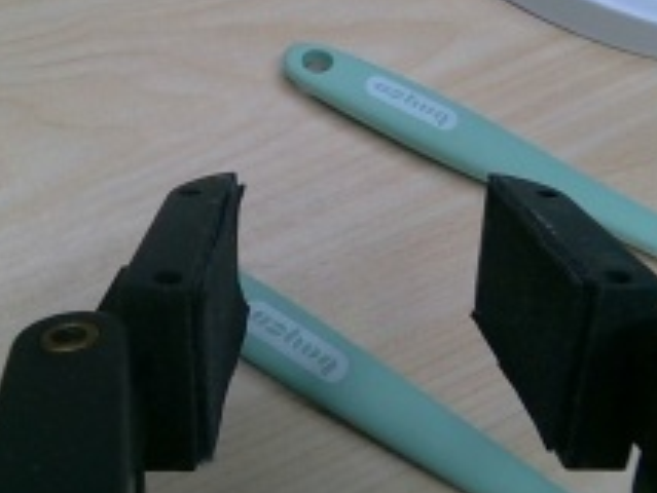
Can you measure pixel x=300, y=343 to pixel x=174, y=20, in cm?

9.6 cm

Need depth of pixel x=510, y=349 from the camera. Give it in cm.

10.0 cm

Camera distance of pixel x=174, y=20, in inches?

6.9 in

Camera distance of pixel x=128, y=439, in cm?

6.1 cm

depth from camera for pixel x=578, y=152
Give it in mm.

179 mm

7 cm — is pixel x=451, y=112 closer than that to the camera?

no

